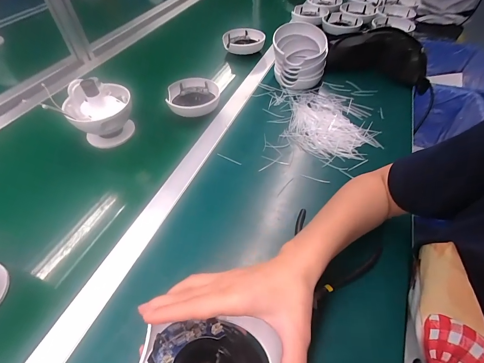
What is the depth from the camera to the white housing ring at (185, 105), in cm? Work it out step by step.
Opposite edges: (165, 99), (219, 99)
Real size across the line of sight ≈ 12.1 cm
Apparent size = 219 - 165 = 54 px
Focal length ≈ 270 px
Depth = focal length · real size / apparent size = 270 · 12.1 / 54 = 60.5 cm
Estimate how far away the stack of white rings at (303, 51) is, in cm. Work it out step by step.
Opposite edges: (299, 21), (299, 89)
Real size across the line of sight ≈ 16.3 cm
Apparent size = 89 - 21 = 68 px
Depth = focal length · real size / apparent size = 270 · 16.3 / 68 = 64.7 cm
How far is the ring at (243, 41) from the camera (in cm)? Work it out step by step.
Opposite edges: (222, 40), (265, 40)
Real size across the line of sight ≈ 12.4 cm
Apparent size = 265 - 222 = 43 px
Depth = focal length · real size / apparent size = 270 · 12.4 / 43 = 77.9 cm
